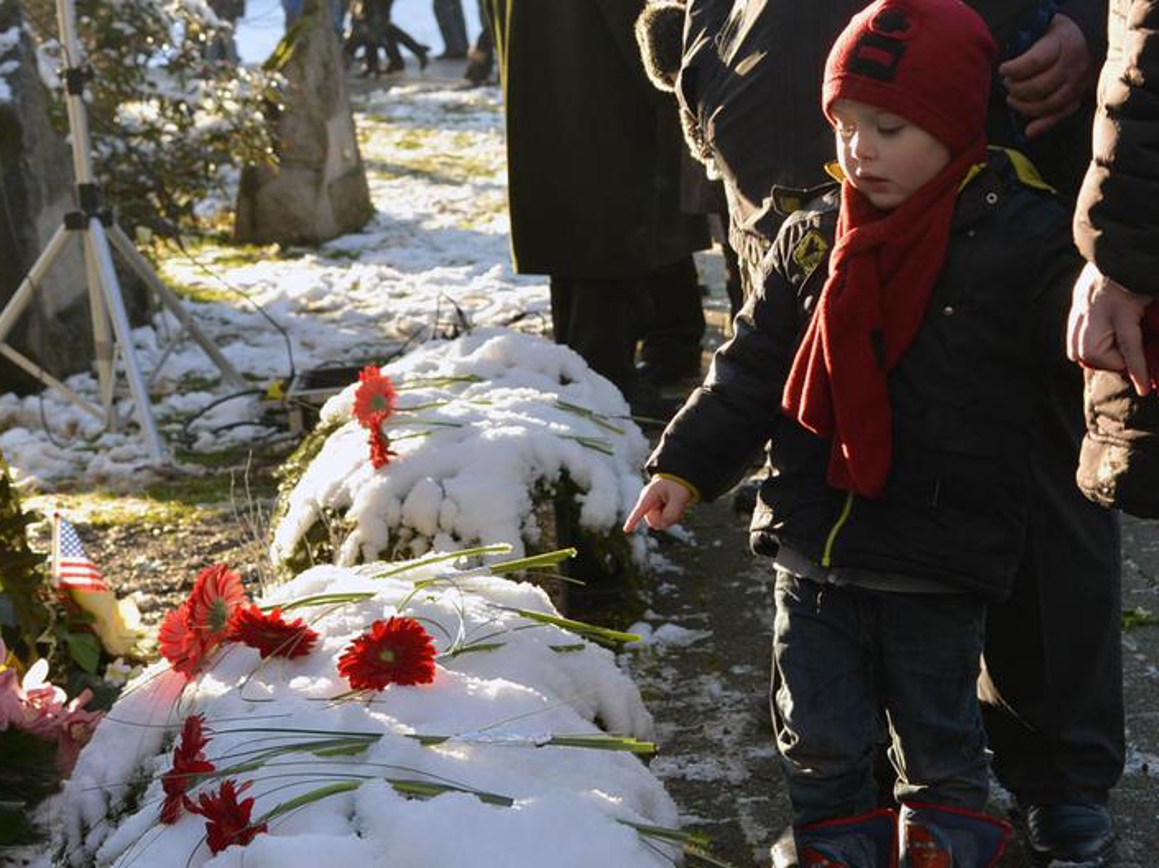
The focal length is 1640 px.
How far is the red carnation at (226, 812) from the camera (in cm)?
197.3
